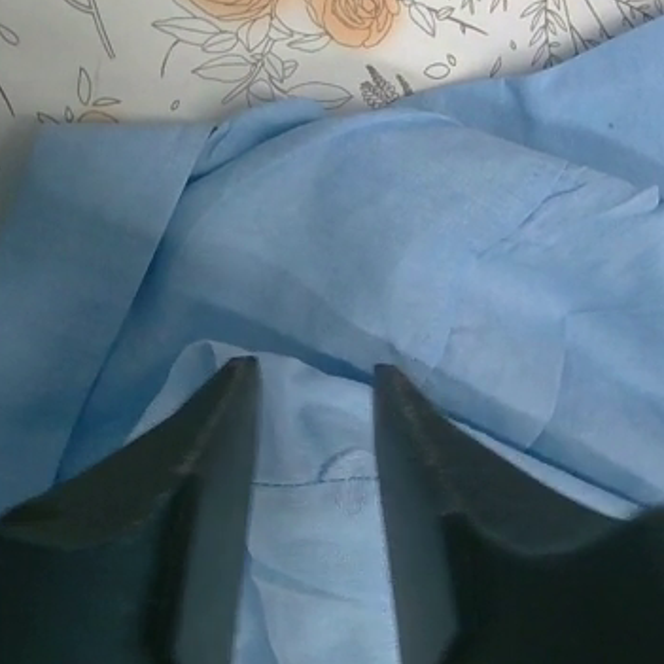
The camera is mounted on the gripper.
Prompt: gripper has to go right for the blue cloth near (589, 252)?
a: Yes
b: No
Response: a

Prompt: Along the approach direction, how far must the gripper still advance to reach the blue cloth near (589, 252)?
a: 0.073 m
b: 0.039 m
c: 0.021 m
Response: a

